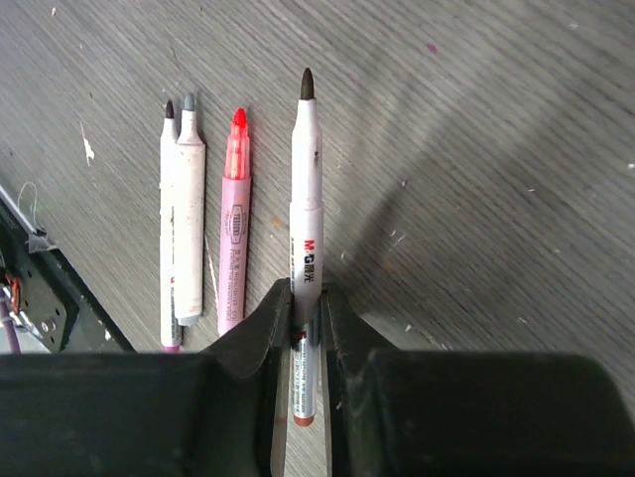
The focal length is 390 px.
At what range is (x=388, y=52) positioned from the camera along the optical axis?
0.370 feet

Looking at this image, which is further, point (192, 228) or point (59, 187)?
point (59, 187)

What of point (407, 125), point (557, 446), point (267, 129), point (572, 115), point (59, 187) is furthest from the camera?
point (59, 187)

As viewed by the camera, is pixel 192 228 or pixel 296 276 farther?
pixel 192 228

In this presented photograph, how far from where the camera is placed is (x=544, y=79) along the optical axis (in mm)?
95

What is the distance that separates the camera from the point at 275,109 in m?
0.140

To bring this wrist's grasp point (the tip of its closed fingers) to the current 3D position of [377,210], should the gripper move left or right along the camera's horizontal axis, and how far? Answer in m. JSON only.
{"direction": "right", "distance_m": 0.024}

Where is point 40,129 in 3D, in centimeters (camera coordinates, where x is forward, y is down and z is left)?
(24.2, -7.1, 17.1)

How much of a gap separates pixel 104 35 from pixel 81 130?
58mm

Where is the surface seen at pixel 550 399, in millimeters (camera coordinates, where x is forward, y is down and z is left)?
(32, 13, -20)

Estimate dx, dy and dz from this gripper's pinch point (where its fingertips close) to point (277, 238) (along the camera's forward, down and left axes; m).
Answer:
(0.009, -0.019, 0.012)

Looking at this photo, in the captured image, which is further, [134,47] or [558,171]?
[134,47]

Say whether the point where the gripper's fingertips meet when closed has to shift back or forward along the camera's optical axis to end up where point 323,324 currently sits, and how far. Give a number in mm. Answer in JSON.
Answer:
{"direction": "back", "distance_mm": 47}

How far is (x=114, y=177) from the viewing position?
0.692ft

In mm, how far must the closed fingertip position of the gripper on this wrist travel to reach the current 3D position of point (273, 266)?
22

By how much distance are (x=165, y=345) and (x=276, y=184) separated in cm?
12.1

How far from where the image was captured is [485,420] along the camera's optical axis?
0.101ft

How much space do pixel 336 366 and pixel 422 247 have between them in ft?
0.218

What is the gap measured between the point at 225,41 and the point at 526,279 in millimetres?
130

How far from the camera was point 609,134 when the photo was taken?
3.58 inches

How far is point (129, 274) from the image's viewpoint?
23.3 centimetres

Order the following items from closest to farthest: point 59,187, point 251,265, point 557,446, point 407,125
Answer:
point 557,446
point 407,125
point 251,265
point 59,187

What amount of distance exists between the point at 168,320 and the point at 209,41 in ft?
0.451

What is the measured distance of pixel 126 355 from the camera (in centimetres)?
3.5

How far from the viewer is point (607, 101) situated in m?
0.089

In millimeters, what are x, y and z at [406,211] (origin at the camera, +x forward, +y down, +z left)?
(124, -10, -30)

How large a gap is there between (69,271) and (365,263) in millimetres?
244
